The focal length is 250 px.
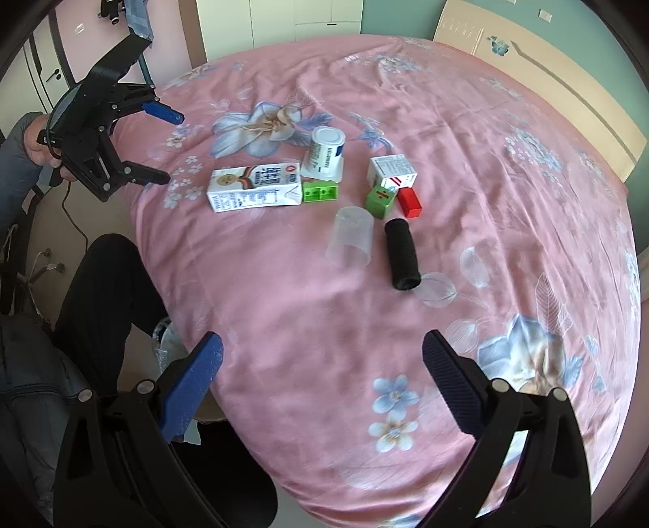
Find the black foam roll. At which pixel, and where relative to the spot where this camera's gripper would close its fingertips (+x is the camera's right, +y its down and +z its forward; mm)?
[401,253], offset (86, -51, 137)

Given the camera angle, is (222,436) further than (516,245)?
Yes

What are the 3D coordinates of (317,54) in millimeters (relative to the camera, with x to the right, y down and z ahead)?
(-16, -778, 669)

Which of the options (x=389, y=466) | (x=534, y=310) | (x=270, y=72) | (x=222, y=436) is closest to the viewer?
(x=389, y=466)

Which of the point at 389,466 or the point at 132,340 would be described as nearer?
the point at 389,466

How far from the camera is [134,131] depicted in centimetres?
43.5

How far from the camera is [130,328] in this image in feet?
1.47

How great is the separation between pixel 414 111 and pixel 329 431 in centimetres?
60.9

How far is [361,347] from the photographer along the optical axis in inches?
9.31

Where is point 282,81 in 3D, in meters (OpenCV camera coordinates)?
(-0.105, -0.483, 0.515)

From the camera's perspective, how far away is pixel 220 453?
0.34 meters

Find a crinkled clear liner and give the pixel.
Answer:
[164,337]

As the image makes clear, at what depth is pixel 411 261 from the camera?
258mm

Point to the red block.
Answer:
[409,202]

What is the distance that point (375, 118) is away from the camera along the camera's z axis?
1.402 ft

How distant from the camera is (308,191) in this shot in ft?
1.03

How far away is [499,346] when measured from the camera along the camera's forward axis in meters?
0.23

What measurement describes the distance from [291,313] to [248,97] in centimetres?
52.4

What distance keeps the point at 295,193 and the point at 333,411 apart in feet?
0.82

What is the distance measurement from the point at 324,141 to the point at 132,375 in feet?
3.19
